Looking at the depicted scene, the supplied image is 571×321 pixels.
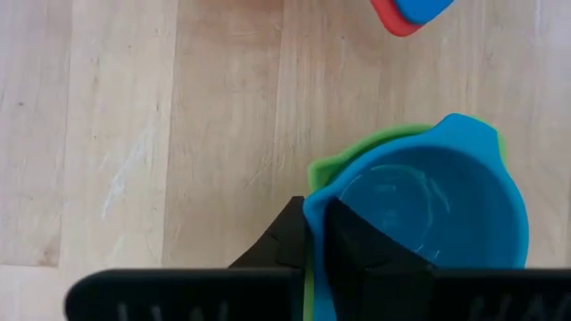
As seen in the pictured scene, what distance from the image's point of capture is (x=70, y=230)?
4.98 inches

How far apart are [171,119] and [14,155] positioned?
0.232 ft

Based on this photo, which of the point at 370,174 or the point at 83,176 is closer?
the point at 370,174

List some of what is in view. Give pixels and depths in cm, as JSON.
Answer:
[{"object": "light blue cup", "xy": [426, 214], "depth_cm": 10.2}]

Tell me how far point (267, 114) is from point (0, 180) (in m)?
0.121

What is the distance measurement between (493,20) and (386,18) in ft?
0.253

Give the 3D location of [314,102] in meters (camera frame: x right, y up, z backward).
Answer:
(0.012, 0.027, -0.128)

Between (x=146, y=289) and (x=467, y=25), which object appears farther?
(x=467, y=25)

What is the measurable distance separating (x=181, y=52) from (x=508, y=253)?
14.3 centimetres

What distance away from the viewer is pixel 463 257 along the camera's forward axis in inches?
3.74

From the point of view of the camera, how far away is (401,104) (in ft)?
0.424

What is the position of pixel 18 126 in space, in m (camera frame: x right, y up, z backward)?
(-0.118, 0.016, -0.125)

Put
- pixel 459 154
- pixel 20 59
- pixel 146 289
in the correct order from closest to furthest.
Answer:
pixel 146 289
pixel 459 154
pixel 20 59

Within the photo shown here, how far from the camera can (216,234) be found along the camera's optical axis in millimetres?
128

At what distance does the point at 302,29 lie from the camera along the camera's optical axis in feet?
0.419

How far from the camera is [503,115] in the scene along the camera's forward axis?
0.131 m

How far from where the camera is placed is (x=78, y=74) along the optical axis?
0.412 ft

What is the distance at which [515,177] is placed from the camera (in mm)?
131
